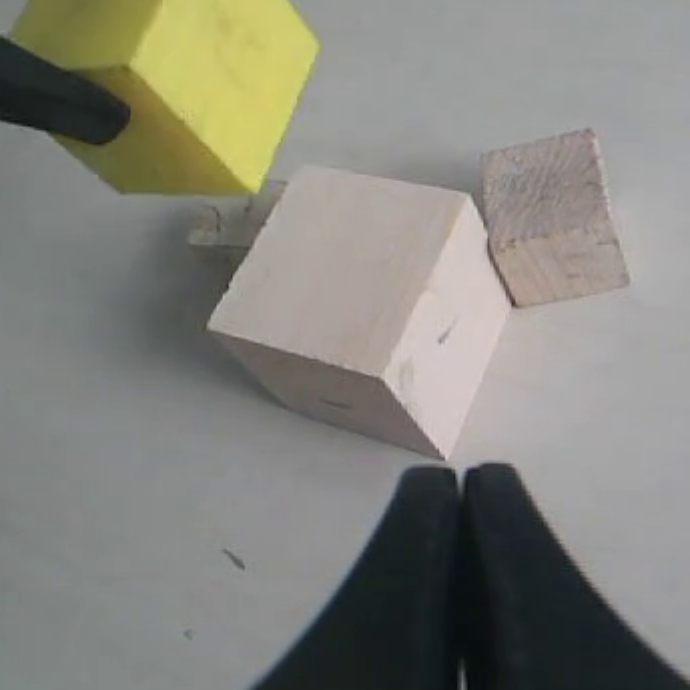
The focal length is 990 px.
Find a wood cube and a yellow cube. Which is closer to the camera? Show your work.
Wood cube: at (364, 307), depth: about 35.8 cm
Yellow cube: at (159, 7), depth: about 24.9 cm
Depths: 24.9 < 35.8
Closer to the camera: yellow cube
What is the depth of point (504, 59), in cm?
52.1
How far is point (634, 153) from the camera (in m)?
0.462
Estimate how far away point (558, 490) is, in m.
0.385
